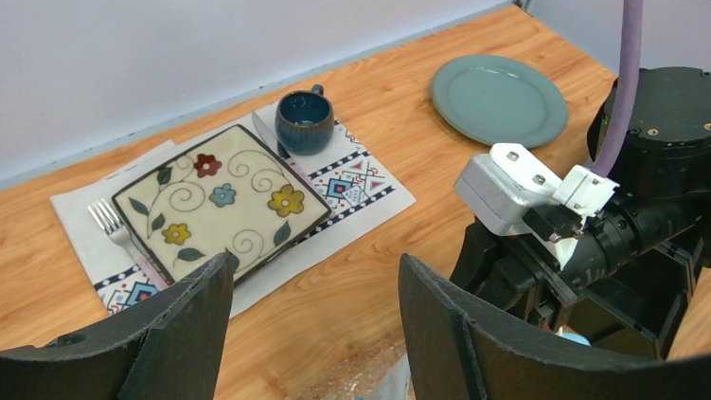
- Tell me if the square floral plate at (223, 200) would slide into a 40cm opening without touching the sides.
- Yes.
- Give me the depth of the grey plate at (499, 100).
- 68.0cm.
